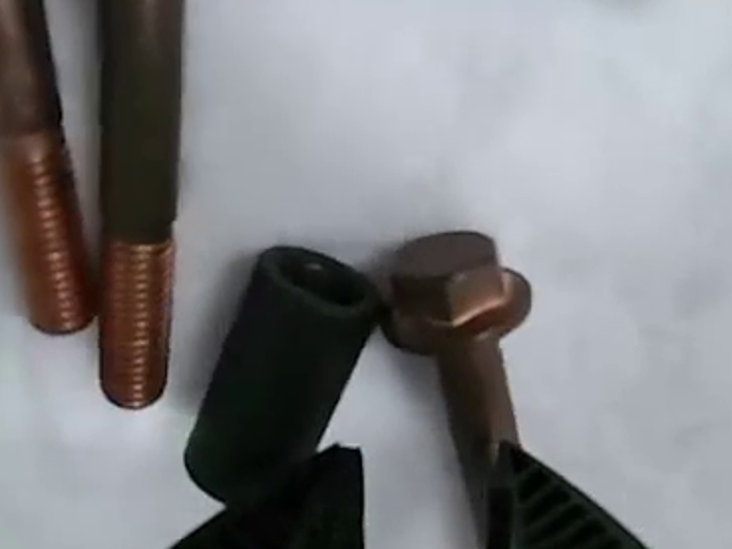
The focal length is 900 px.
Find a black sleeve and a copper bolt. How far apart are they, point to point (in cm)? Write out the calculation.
Black sleeve: at (281, 368), depth ≈ 12.5 cm
Copper bolt: at (456, 299), depth ≈ 12.7 cm
Difference across the image ≈ 2.6 cm
Depth difference = 12.7 - 12.5 = 0.2 cm
Straight-line distance = √(difference across the image² + depth difference²) = √(2.6² + 0.2²) = 2.6 cm
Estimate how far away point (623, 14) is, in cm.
11.9
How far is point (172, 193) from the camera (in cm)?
12.2
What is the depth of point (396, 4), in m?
0.118
